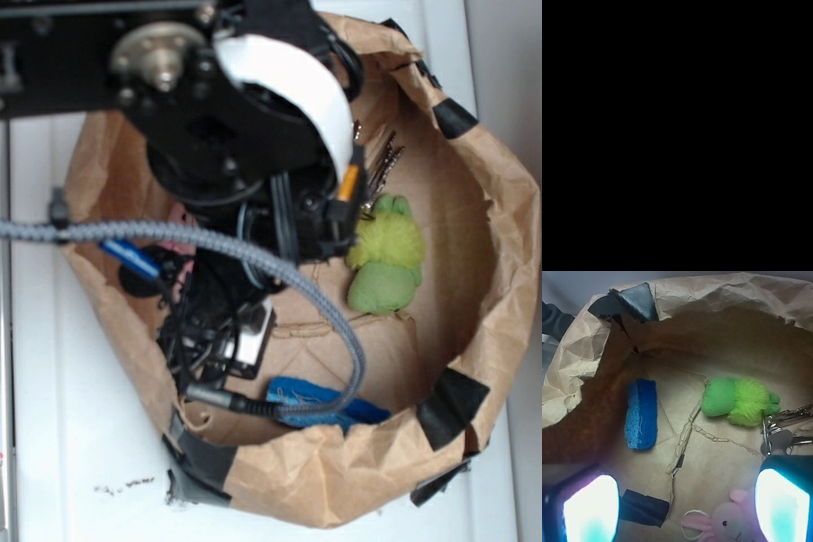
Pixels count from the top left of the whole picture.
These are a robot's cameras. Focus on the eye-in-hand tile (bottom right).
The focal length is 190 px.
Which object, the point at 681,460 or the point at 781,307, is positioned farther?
the point at 681,460

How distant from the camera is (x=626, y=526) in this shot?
177mm

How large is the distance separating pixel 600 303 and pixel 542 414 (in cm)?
6.9

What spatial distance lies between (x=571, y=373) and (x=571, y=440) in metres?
0.09

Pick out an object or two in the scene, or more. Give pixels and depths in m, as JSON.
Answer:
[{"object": "fuzzy green plush toy", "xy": [739, 401], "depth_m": 0.162}, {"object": "crumpled brown paper bag", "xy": [742, 305], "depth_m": 0.119}, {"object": "pink plush bunny", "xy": [727, 524], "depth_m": 0.143}, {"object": "blue rectangular sponge", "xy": [641, 414], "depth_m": 0.174}]

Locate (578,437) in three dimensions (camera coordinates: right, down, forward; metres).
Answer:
(-0.097, 0.030, 0.179)

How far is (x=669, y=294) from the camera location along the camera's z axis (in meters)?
0.11

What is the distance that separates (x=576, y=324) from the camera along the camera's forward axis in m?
0.10

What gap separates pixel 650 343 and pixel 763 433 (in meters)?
0.14

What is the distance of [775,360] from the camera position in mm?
178

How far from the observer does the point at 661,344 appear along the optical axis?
0.648 feet

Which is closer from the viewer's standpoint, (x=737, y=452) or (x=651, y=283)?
(x=651, y=283)

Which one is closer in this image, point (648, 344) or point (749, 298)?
point (749, 298)

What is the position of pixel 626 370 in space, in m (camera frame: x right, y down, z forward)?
(-0.057, -0.041, 0.209)

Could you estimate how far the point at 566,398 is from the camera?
0.333ft

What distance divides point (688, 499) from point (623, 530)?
7.2cm

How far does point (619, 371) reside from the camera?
20.2 cm

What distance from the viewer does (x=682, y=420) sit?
0.636ft
